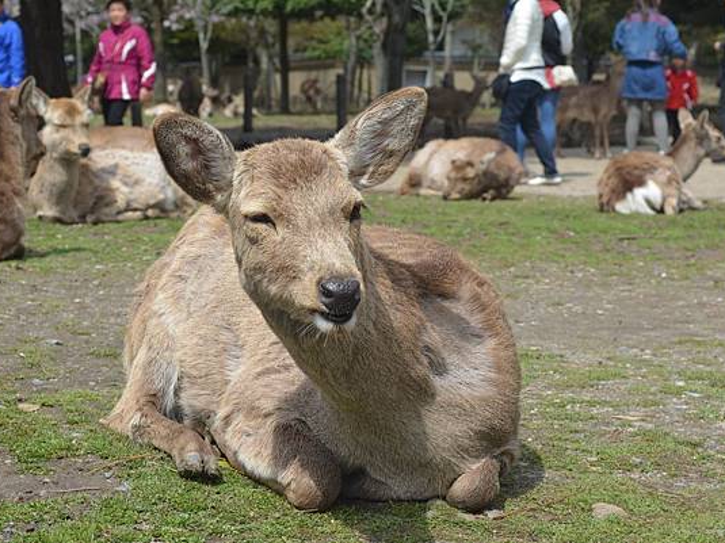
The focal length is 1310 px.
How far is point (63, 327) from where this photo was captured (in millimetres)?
7708

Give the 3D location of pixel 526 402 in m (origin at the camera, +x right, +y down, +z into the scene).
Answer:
(0.75, 0.60, 6.00)

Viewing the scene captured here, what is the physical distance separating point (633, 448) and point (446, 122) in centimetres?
2414

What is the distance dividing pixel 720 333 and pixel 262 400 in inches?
159

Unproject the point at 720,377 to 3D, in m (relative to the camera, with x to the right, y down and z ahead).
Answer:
(1.79, 0.53, 6.57)

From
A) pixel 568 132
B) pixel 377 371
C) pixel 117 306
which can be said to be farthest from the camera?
pixel 568 132

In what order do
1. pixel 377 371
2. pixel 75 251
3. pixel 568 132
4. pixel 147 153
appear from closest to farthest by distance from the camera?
1. pixel 377 371
2. pixel 75 251
3. pixel 147 153
4. pixel 568 132

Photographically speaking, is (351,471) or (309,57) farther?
(309,57)

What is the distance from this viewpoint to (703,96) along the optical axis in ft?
165

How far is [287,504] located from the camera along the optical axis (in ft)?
14.5

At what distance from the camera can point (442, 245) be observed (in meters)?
5.29

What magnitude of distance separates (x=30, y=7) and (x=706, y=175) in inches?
410

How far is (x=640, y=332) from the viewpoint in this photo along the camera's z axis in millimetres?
7925

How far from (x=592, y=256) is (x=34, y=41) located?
471 inches

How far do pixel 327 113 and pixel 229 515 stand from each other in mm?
42388

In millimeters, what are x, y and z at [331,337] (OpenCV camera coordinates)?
(-92, 196, 3869)

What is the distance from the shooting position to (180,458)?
187 inches

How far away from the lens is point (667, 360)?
278 inches

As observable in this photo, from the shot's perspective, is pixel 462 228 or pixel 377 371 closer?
pixel 377 371

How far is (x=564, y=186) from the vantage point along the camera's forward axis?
56.7 feet

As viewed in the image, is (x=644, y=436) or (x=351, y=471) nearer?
(x=351, y=471)

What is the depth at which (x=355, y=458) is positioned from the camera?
171 inches

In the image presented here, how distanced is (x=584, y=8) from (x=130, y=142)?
3136 centimetres
